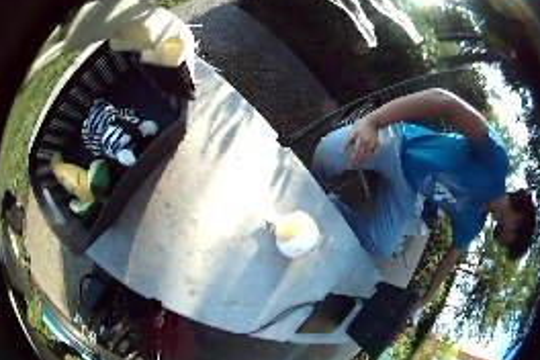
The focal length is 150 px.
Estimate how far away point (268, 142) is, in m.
0.406
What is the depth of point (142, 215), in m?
0.284
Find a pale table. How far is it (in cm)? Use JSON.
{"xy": [209, 207], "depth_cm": 35.4}
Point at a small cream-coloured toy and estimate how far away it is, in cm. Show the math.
Location: (295, 232)
Edge pixels: (289, 213), (303, 253)
Span in pixels = √((303 − 289)² + (253 − 213)²) = 42 px
Real span ≈ 10.9 cm
Distance = focal length × real span ÷ span in pixels = 150 × 10.9 ÷ 42 = 38.9 cm
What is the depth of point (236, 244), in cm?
39.4
